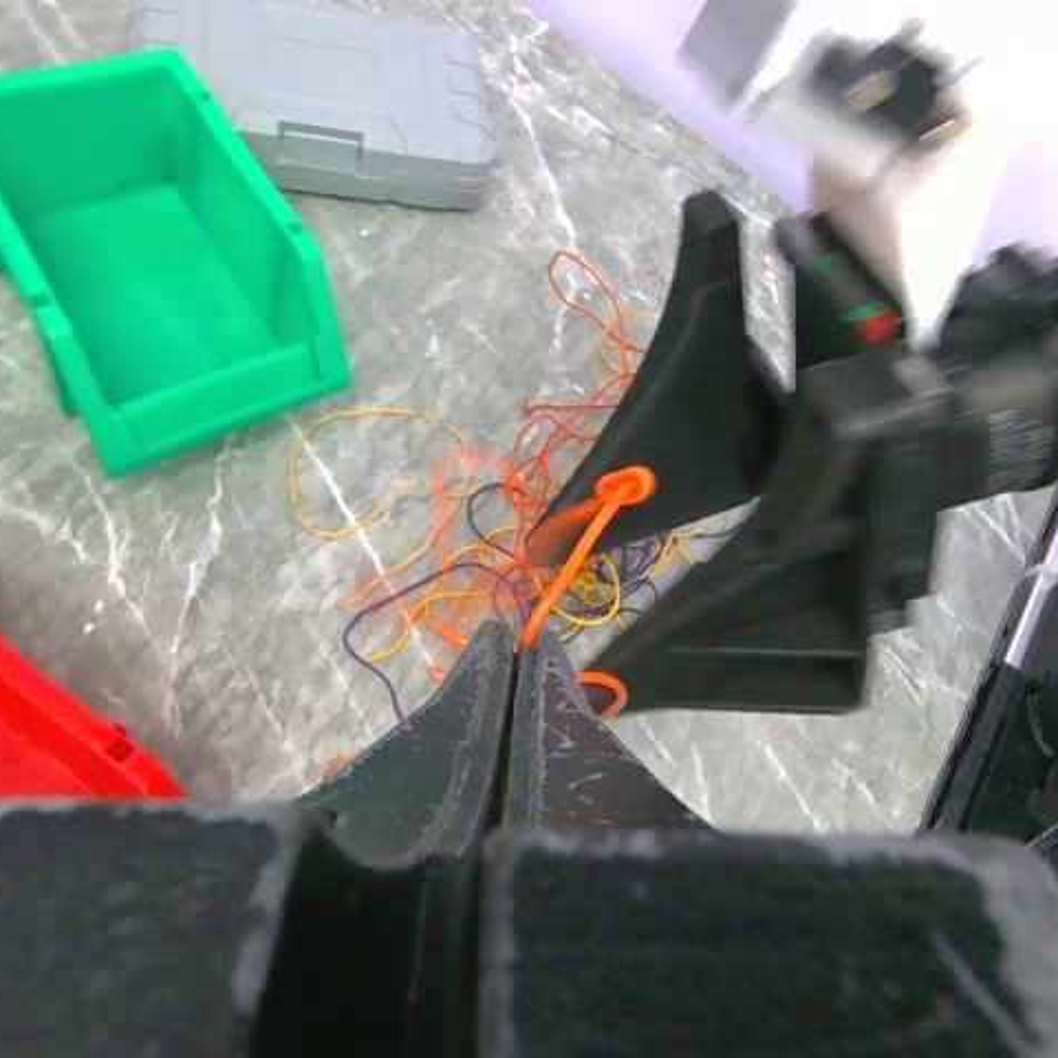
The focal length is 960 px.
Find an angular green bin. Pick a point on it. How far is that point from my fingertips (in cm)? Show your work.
Where the fingertips would meet: at (524, 647), depth: about 14.9 cm
Angular green bin: at (128, 214), depth: about 49.9 cm
Forward = object depth - fingertip depth = 49.9 - 14.9 = 35.0 cm
Right of the fingertips: about -22.4 cm
Down from the fingertips: about -18.6 cm
Straight-line distance = sqrt(forward^2 + right^2 + down^2) = sqrt(35.0^2 + (-22.4)^2 + (-18.6)^2) = 45.5 cm
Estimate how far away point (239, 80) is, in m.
0.507
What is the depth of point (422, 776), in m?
0.087
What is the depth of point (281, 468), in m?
0.463
